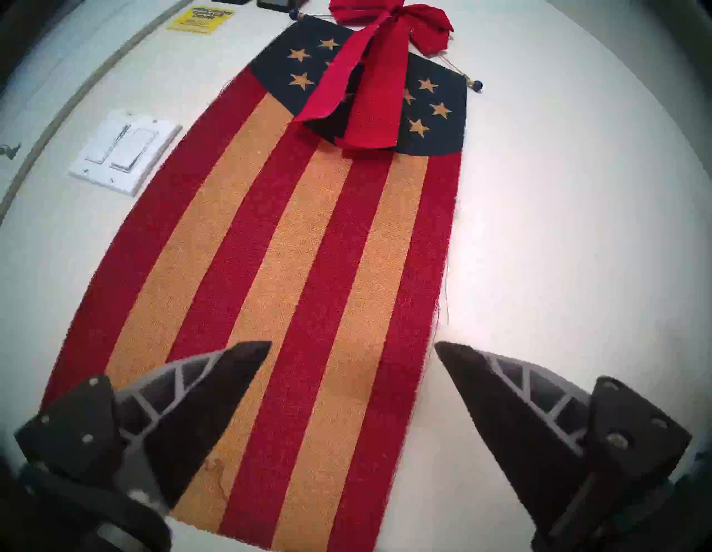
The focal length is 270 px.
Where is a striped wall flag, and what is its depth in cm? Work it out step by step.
Position in the image: (265, 233)
Edge pixels: (118, 231), (431, 325)
Size in the image = sqrt((431 - 118)**2 + (325 - 231)**2) = 327 px
Actual size ~ 33.5 cm
Depth = focal length * actual size / size in the image = 270 * 33.5 / 327 = 27.7 cm
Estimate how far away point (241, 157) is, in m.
0.302
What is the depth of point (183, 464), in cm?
6.0
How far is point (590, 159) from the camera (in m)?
0.485
